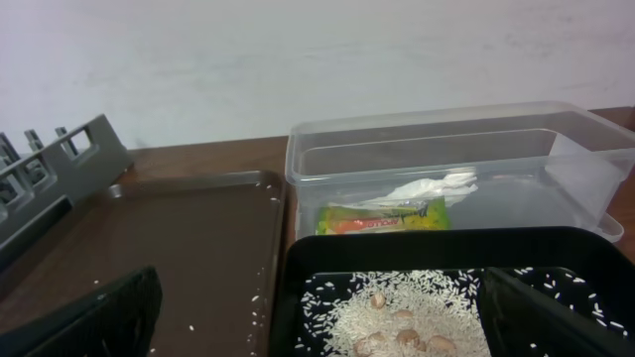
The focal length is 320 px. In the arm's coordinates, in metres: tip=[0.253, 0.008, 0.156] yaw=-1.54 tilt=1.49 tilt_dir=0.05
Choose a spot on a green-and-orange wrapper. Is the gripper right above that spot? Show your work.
Green-and-orange wrapper: at (382, 218)
Spot straight below the gripper: below the picture
Offset right in the picture ≈ 0.049 m
Offset up in the picture ≈ 0.198 m
Picture right, in the arm's axes = (cos(yaw), sin(yaw)) = (cos(-1.54), sin(-1.54)) = (0.031, -1.000)
Picture up, in the arm's axes = (-sin(yaw), cos(yaw)) = (1.000, 0.031)
Move = offset right × picture right + offset up × picture up = 0.049 × (0.031, -1.000) + 0.198 × (1.000, 0.031) = (0.200, -0.043) m
Goal = tip + move = (0.253, 0.008) + (0.200, -0.043) = (0.453, -0.035) m
Distance to move = √(0.200² + (-0.043)²) = 0.205 m
Lined up (within 0.02 m)? 0.205 ≥ 0.02, so no
